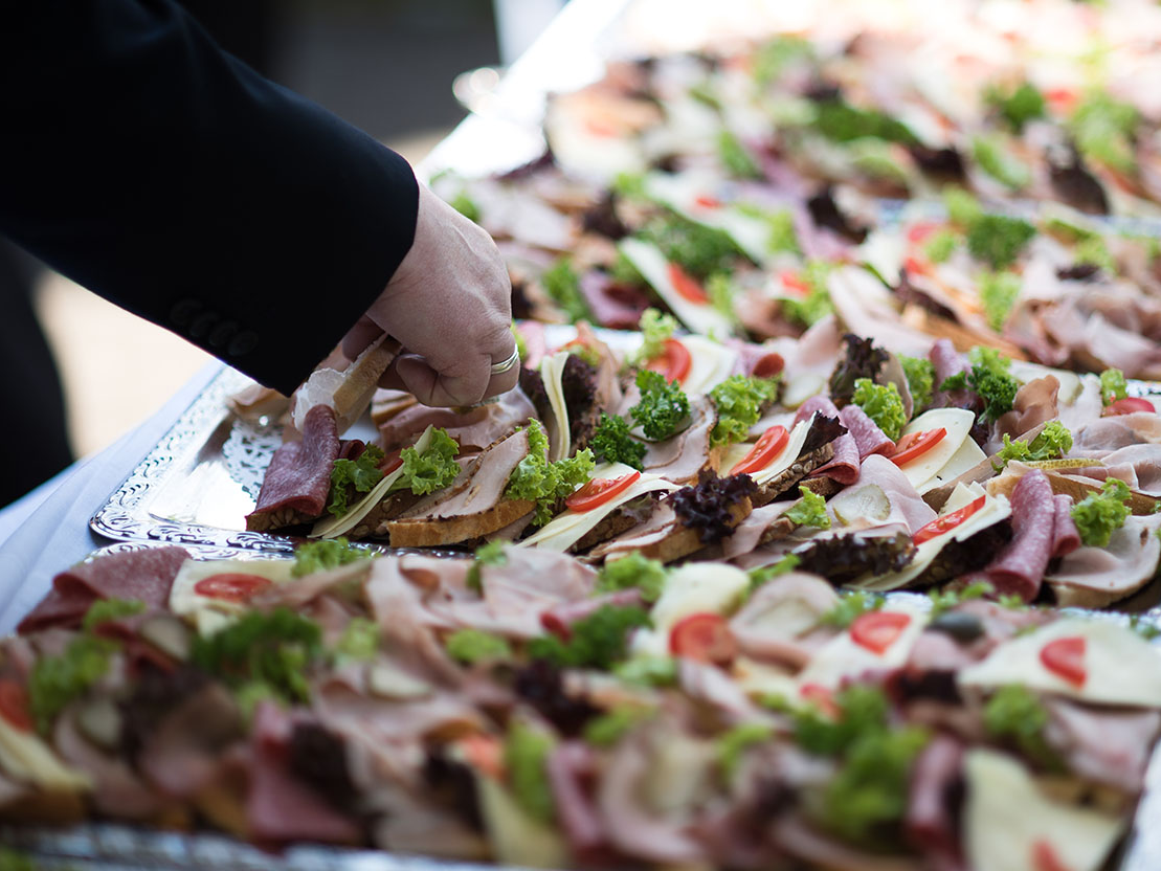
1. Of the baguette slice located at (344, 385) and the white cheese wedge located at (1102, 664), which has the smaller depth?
the white cheese wedge
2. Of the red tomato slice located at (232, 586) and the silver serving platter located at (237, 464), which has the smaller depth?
the red tomato slice
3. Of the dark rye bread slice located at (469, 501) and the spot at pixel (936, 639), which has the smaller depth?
the spot at pixel (936, 639)
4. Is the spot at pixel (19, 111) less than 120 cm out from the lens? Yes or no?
yes
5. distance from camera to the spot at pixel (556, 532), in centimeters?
~83 cm
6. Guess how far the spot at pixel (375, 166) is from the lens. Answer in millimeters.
~804 mm
